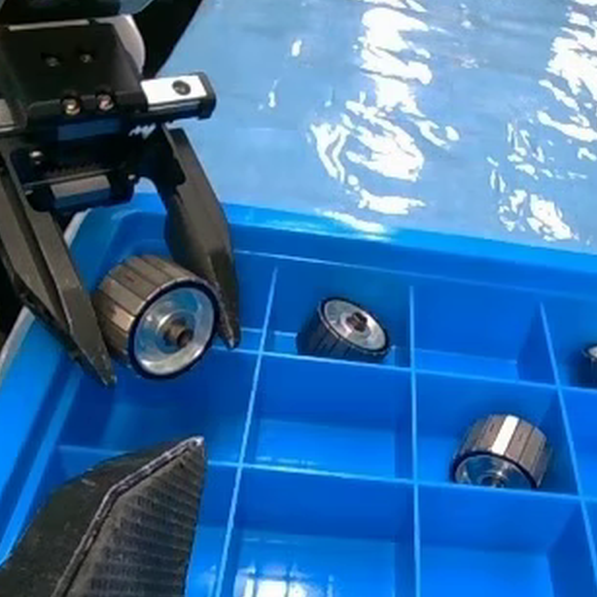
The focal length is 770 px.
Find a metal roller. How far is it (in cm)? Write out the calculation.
Pixel: (154, 310)
Edges: (104, 282), (204, 349)
Size in the image = √((204 - 104)² + (349 - 282)²) = 120 px
Real size ≈ 3.7 cm
Depth = focal length × real size / size in the image = 770 × 3.7 / 120 = 23.7 cm
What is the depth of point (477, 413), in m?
0.282
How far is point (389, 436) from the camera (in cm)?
28.8
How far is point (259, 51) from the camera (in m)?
0.537
